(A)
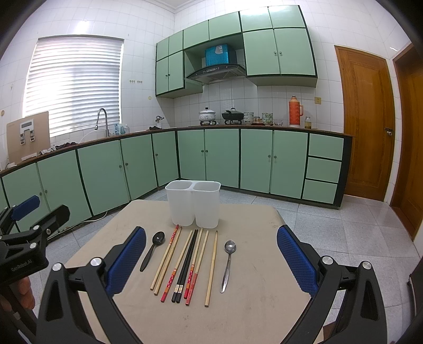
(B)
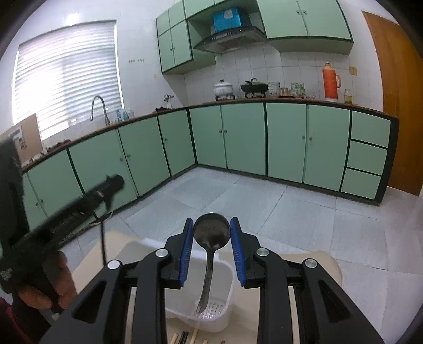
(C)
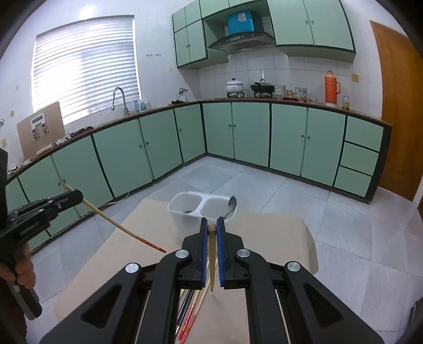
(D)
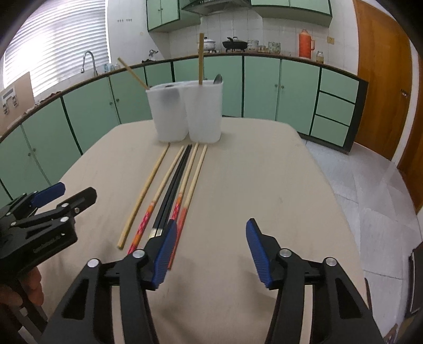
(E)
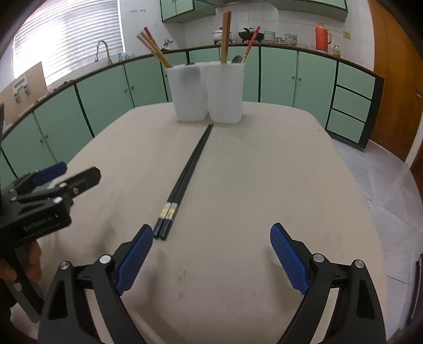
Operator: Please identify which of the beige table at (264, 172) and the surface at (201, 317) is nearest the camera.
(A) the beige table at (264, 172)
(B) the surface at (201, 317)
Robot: B
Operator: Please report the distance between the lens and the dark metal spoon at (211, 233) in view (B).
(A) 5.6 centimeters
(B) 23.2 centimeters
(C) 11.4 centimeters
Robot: C
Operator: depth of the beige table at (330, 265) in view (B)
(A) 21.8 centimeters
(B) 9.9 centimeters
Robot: A
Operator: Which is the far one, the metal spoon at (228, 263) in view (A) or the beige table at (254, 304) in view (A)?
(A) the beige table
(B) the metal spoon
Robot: B
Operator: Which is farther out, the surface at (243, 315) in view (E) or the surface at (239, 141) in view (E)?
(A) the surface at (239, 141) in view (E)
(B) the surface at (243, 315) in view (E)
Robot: A
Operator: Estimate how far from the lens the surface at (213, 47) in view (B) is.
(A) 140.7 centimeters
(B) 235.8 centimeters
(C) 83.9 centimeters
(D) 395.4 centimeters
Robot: A
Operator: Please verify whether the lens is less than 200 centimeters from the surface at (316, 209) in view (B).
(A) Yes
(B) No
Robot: A
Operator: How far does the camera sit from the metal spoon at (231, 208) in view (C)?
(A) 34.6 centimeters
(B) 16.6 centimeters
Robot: A
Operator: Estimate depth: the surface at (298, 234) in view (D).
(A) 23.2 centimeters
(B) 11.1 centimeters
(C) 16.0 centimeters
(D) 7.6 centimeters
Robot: C
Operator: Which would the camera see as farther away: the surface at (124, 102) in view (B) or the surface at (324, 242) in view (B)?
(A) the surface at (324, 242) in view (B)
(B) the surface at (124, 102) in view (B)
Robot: B
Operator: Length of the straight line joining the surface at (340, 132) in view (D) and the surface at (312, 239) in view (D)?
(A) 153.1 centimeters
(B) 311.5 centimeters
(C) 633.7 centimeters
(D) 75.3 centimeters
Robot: A
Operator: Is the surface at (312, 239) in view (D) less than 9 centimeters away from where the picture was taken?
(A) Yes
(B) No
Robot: B
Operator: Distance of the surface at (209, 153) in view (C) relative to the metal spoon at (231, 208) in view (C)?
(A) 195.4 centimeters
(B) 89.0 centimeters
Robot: A
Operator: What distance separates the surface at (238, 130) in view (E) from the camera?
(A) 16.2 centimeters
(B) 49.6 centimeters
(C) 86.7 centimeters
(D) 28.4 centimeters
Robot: D
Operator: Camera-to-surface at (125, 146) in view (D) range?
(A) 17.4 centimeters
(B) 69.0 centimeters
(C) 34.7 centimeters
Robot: C
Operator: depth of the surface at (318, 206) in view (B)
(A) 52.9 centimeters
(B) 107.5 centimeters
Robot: B
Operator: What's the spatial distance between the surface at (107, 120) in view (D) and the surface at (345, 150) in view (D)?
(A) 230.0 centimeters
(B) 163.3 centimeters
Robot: A
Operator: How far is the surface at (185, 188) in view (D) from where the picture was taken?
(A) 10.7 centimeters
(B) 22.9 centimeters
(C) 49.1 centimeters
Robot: B
